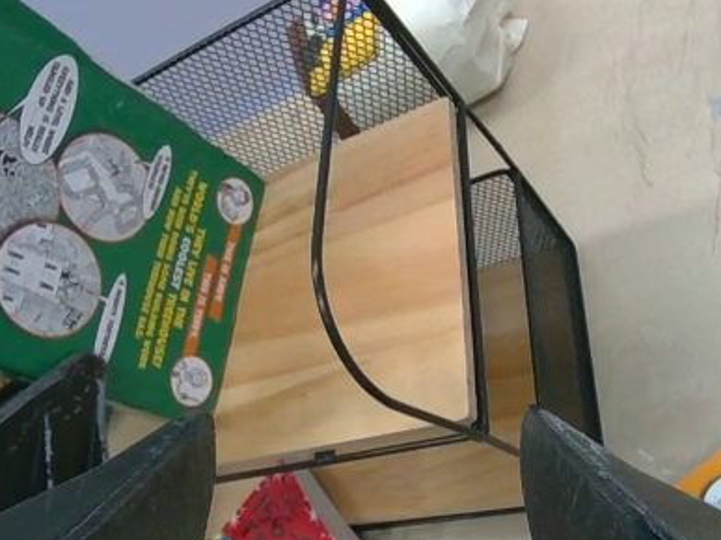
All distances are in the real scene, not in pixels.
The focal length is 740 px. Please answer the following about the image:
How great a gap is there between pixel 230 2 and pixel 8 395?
0.419 metres

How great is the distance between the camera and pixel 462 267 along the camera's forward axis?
11.58 inches

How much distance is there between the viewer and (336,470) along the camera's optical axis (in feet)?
1.542

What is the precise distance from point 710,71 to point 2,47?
0.391 meters

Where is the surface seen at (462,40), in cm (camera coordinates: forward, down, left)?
(48.1, -14.6, -6.6)

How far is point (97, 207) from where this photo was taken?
0.294 meters

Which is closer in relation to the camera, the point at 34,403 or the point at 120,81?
the point at 34,403

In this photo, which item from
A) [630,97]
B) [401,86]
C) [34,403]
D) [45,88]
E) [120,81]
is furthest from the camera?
[630,97]

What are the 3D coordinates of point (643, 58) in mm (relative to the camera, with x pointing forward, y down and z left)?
(486, -137, -184)

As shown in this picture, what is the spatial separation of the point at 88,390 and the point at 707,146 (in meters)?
0.366

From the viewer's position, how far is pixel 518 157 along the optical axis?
509mm

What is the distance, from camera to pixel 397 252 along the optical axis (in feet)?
1.027

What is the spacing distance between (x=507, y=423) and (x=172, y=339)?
0.201 meters

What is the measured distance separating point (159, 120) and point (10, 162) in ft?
0.232

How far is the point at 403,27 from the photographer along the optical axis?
303 mm

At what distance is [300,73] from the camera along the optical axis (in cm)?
32.7

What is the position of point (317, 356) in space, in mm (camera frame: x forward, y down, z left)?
(315, 38, 18)

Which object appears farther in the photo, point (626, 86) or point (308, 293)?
point (626, 86)

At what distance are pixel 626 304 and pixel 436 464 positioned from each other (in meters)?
0.146

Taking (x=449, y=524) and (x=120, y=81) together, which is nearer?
(x=120, y=81)

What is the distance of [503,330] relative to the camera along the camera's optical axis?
44.2cm

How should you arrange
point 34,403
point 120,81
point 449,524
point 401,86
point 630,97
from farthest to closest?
point 630,97, point 449,524, point 401,86, point 120,81, point 34,403

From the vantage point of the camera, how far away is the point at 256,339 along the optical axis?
1.117 feet
